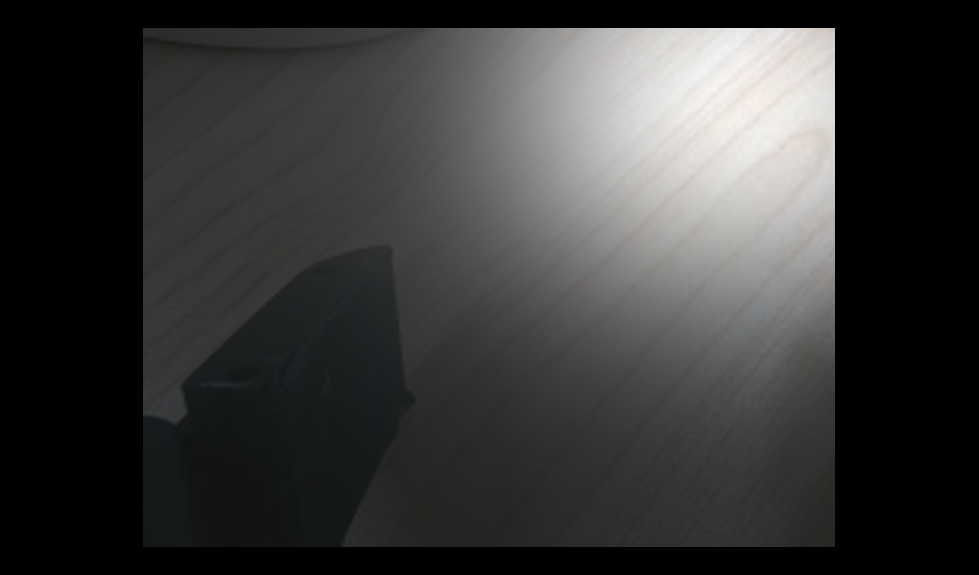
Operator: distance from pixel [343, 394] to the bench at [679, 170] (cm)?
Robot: 7.1 cm
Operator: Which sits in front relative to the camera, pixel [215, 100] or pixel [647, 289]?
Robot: pixel [647, 289]
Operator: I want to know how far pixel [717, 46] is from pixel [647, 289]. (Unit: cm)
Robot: 5.5 cm
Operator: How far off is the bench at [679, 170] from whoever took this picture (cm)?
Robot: 11.9 cm
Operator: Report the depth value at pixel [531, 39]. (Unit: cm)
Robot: 13.7 cm
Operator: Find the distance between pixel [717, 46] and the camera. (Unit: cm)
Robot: 13.1 cm
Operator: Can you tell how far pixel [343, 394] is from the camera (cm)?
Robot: 7.9 cm
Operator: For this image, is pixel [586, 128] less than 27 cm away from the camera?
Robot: yep
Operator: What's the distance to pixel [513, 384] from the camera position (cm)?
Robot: 10.5 cm
